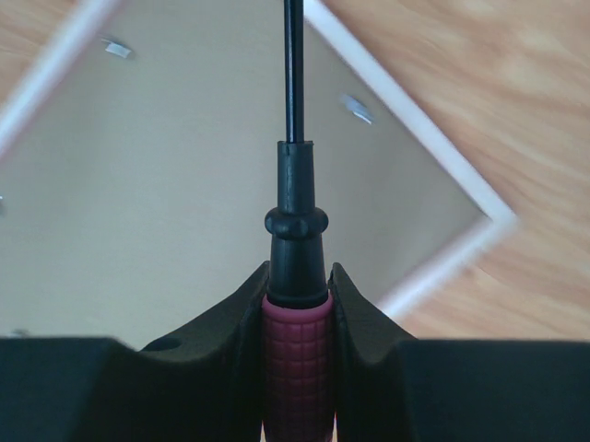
Distance of the surface at (128, 191) from the lens?

About 13.5 inches.

i need the depth for the surface at (334, 105)

About 11.4 inches.

How far back from the lens is the surface at (161, 262)?

About 13.7 inches.

Find the distance between the surface at (328, 170) and the camera.

About 11.8 inches.

